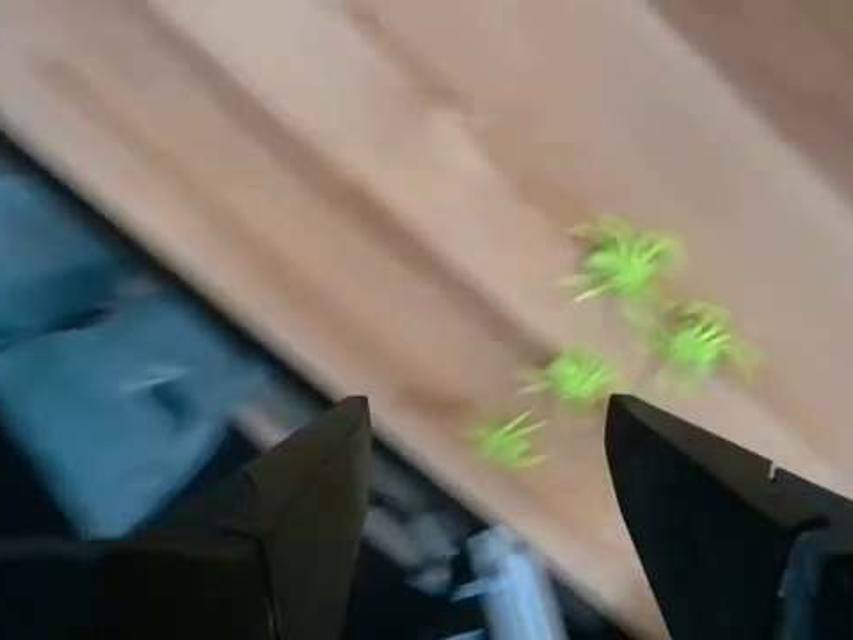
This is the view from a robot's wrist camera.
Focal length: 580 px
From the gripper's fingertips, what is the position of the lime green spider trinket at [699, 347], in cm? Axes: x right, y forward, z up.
(6.3, 5.6, 1.1)
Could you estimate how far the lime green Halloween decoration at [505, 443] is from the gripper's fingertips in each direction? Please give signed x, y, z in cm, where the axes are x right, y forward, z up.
(1.4, 11.5, -3.0)
